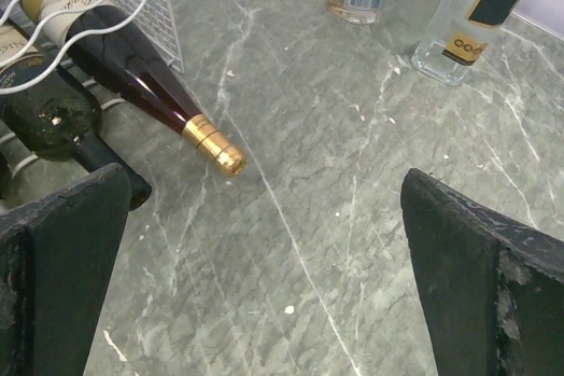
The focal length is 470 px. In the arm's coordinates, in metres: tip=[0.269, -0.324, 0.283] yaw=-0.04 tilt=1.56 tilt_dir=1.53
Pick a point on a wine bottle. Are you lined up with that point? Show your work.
Wine bottle: pixel (117, 56)
Spot straight below the gripper: (258, 359)
Gap right in the picture ≈ -0.152 m
Gap up in the picture ≈ 0.256 m
Picture right, in the arm's axes = (cos(yaw), sin(yaw)) = (cos(-0.04), sin(-0.04)) = (0.999, -0.040)
Picture up, in the arm's axes = (-sin(yaw), cos(yaw)) = (0.040, 0.999)
Move = gap right × picture right + gap up × picture up = -0.152 × (0.999, -0.040) + 0.256 × (0.040, 0.999) = (-0.142, 0.262) m
New position = tip + move = (0.269, -0.324) + (-0.142, 0.262) = (0.127, -0.062) m
Distance to move = √((-0.142)² + 0.262²) = 0.298 m
Lined up (within 0.02 m)? 0.298 ≥ 0.02, so no
